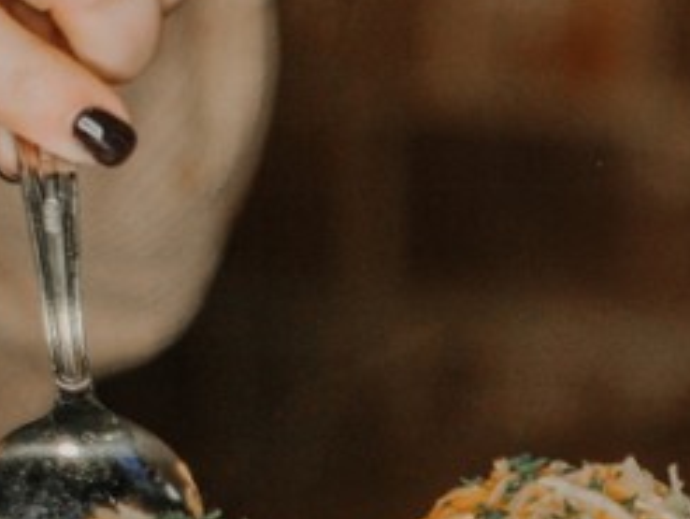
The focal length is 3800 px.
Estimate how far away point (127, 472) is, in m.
0.607
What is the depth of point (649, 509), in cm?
55.7
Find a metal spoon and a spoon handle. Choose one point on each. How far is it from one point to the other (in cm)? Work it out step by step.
Metal spoon: at (79, 422), depth ≈ 61.2 cm
Spoon handle: at (57, 265), depth ≈ 60.8 cm
Difference across the image ≈ 2.5 cm
Depth difference = 61.2 - 60.8 = 0.4 cm
Distance = √(difference across the image² + depth difference²) = √(2.5² + 0.4²) = 2.5 cm
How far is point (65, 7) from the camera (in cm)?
60.7
